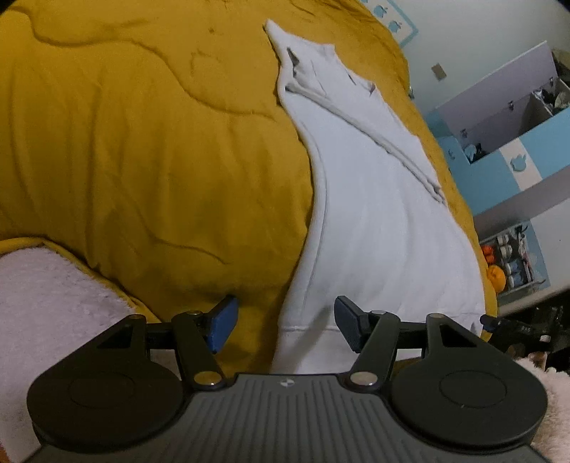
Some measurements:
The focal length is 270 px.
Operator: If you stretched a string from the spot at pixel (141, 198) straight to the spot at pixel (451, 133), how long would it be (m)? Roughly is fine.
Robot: 2.56 metres
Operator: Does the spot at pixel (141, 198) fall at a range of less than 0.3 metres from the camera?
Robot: Yes
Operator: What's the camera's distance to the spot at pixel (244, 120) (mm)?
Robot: 172 millimetres
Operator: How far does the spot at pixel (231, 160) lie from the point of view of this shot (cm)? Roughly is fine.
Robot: 15 centimetres
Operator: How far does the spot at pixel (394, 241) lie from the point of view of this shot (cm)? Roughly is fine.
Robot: 26 centimetres
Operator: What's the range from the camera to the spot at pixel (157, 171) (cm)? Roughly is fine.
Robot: 12 centimetres
